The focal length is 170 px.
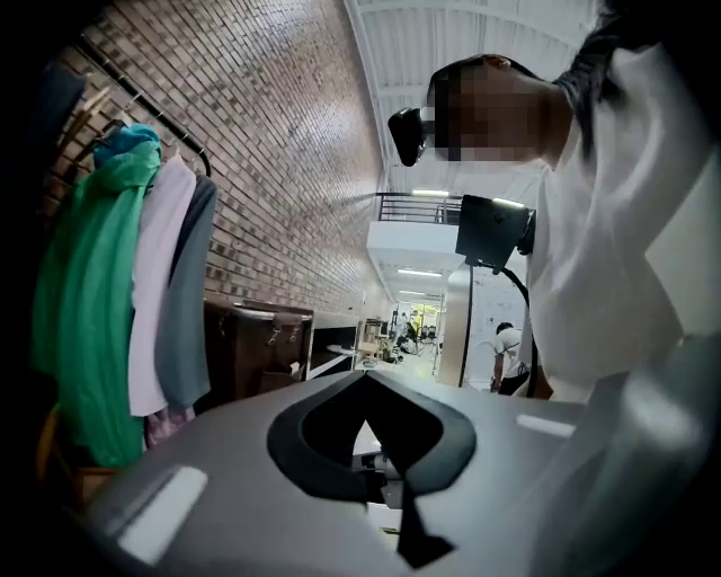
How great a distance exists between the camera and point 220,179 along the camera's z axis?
1.973ft

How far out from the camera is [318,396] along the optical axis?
2.70 inches

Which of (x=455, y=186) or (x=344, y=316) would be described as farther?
(x=455, y=186)

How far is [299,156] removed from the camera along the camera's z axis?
110.6cm

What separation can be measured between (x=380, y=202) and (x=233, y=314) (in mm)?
3836

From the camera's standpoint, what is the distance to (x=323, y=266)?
5.804ft

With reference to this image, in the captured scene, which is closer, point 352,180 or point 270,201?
point 270,201

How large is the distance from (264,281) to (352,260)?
5.553 feet

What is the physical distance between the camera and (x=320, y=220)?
159.4 centimetres

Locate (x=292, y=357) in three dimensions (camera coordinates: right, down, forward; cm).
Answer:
(-27.1, 27.5, 60.5)

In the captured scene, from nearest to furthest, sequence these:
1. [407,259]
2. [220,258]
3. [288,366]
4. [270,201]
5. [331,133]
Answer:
[288,366] → [220,258] → [270,201] → [331,133] → [407,259]

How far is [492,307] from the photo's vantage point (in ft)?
7.03

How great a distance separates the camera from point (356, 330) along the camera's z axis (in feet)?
4.49

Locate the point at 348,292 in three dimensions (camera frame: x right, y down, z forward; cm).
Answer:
(-21.1, 8.4, 261.4)

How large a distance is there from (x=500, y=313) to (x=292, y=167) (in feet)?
10.02

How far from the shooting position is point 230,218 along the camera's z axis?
712 millimetres

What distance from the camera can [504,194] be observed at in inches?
129.11

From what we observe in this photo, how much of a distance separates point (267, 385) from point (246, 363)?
0.329 feet

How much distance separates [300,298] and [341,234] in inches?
42.73

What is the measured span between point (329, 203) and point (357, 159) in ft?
4.11

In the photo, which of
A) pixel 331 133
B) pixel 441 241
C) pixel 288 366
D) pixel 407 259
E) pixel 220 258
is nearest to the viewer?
pixel 288 366

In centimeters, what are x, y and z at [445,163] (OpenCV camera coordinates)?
(201.0, -297.9, 333.6)

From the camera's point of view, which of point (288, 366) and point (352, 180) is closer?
point (288, 366)
